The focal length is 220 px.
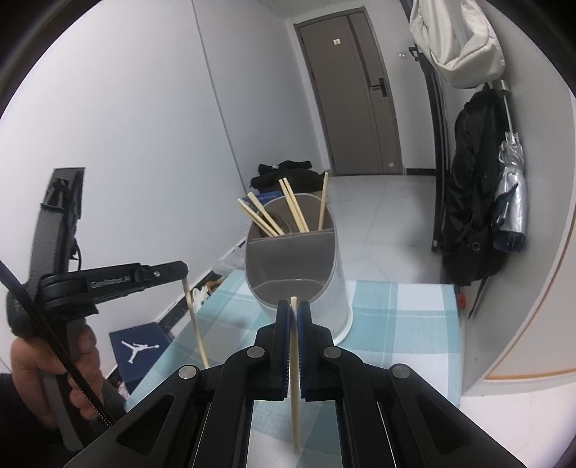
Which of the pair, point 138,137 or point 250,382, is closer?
point 250,382

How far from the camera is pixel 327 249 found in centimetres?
25.3

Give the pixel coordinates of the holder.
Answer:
(299, 266)

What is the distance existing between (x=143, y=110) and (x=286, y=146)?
4.341ft

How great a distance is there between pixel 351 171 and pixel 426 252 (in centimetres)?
177.4

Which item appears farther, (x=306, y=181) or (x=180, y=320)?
(x=306, y=181)

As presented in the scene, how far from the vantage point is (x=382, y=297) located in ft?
1.091

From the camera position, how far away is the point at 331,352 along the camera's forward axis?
0.245 feet

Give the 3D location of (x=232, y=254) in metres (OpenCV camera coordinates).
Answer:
(-0.338, 0.026, 1.182)

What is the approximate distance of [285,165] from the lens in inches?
55.89

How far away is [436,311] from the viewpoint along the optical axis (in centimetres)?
27.4

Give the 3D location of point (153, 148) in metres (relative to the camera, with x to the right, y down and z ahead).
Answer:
(-0.687, -0.496, 0.844)

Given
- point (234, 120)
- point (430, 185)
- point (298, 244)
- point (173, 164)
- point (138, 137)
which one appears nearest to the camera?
point (298, 244)

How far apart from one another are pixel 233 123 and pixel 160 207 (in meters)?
0.768

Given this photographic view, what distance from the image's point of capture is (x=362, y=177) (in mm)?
2365

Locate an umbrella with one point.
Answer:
(509,194)

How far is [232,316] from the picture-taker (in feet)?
1.243

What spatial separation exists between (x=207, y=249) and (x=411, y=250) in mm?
1144

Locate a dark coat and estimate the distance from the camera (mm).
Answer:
[472, 202], 349 mm

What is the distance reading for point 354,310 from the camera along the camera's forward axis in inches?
12.91
